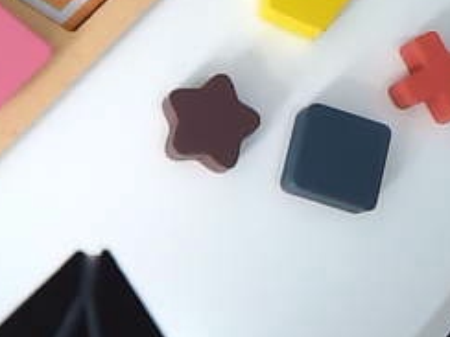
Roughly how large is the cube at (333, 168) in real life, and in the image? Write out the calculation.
Actual size ~ 2.9 cm
Edges: (323, 203), (350, 113)
Size in pixels = sqrt((350 - 323)**2 + (203 - 113)**2) = 94 px
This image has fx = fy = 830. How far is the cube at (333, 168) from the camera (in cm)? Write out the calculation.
Depth = focal length * actual size / size in pixels = 830 * 2.9 / 94 = 25.6 cm
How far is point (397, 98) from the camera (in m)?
0.275
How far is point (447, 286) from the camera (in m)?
0.286
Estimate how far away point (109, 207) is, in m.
0.243
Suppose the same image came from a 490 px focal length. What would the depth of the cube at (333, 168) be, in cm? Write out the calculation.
Depth = focal length * actual size / size in pixels = 490 * 2.9 / 94 = 15.1 cm
